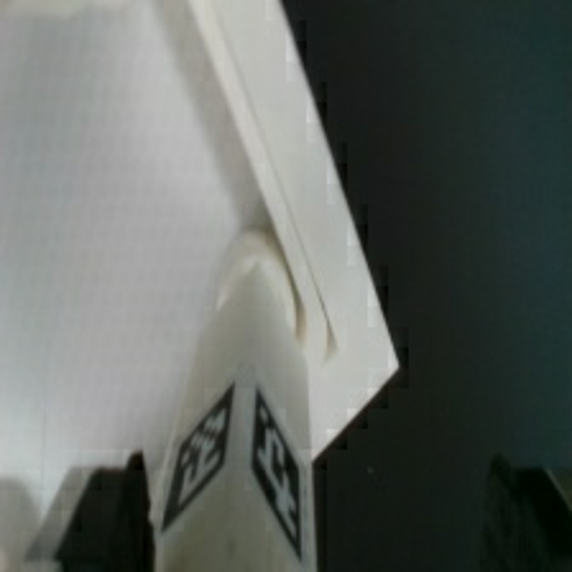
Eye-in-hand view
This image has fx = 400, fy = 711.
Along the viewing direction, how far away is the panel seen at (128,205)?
181 millimeters
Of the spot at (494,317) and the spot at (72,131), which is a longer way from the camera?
The spot at (494,317)
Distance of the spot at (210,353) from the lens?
137 millimeters
